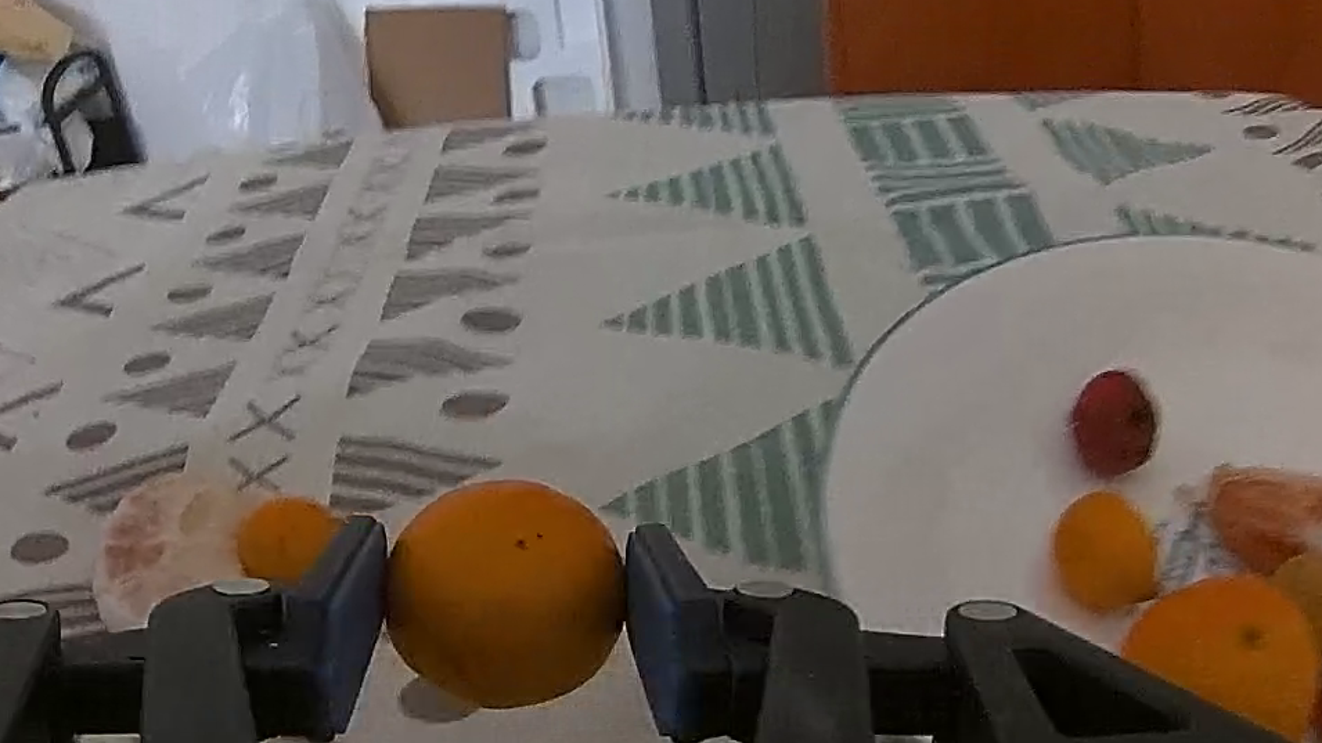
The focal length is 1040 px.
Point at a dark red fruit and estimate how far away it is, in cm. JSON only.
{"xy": [1116, 421], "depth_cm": 21.4}
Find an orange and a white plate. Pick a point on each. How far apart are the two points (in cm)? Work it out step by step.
Orange: pixel (508, 595), depth ~ 11.7 cm
White plate: pixel (1278, 359), depth ~ 21.8 cm
Gap across the image ~ 20.3 cm
Depth gap = 21.8 - 11.7 = 10.1 cm
Total distance = sqrt(gap across the image**2 + depth gap**2) = sqrt(20.3**2 + 10.1**2) = 22.7 cm
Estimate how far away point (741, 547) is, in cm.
23.3
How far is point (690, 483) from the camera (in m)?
0.254
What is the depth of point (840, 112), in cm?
43.2
